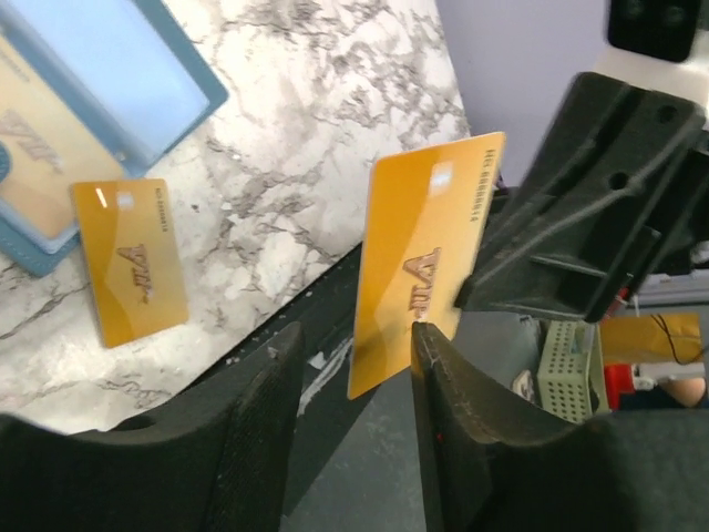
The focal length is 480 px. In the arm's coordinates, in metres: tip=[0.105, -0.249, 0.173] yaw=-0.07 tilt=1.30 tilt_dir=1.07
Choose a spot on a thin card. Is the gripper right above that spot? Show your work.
Thin card: pixel (433, 182)
Spot straight below the gripper: (358, 332)
Gap right in the picture ≈ -0.007 m, after correcting for the viewing angle (in raw pixels, the point is right of the landing spot)
Gap up in the picture ≈ 0.041 m
Picture right, in the arm's axes = (cos(yaw), sin(yaw)) = (cos(-0.07), sin(-0.07)) = (0.998, -0.070)
Picture up, in the arm's axes = (-sin(yaw), cos(yaw)) = (0.070, 0.998)
Move = gap right * picture right + gap up * picture up = -0.007 * (0.998, -0.070) + 0.041 * (0.070, 0.998) = (-0.004, 0.041) m
Goal = tip + move = (0.105, -0.249) + (-0.004, 0.041) = (0.101, -0.208) m
Length of the move = sqrt((-0.004)^2 + 0.041^2) = 0.041 m
Lined up (within 0.02 m)? 0.041 >= 0.02, so no
